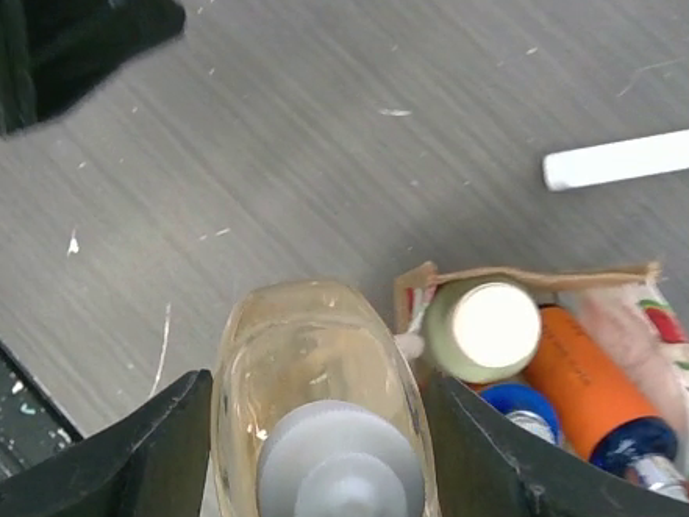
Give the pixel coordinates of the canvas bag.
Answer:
(525, 274)

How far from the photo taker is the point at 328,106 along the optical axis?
0.525 m

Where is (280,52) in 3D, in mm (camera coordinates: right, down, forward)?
(-54, -173, 533)

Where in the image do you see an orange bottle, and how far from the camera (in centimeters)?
[588,381], 39.0 centimeters

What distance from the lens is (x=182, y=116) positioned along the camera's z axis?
52.9 centimetres

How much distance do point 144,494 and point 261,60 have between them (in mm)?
488

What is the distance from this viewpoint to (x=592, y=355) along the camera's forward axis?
40.9 centimetres

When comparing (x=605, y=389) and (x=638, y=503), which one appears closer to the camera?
(x=638, y=503)

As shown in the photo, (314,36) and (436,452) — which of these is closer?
(436,452)

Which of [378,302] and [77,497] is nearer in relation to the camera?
[77,497]

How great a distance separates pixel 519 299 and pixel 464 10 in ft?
0.981

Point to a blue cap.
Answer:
(517, 405)

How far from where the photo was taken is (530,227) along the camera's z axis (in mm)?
506

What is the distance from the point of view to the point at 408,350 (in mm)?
350

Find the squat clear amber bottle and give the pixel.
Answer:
(307, 342)

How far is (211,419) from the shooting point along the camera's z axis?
0.458 ft

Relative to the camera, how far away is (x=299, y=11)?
21.14 inches

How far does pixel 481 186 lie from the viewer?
1.678 feet

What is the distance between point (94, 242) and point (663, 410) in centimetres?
44.6

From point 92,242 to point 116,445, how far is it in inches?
18.16

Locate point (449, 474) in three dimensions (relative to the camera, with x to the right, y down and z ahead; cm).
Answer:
(2.1, 4.3, 11.9)

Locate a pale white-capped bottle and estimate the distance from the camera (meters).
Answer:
(491, 330), 0.339 meters
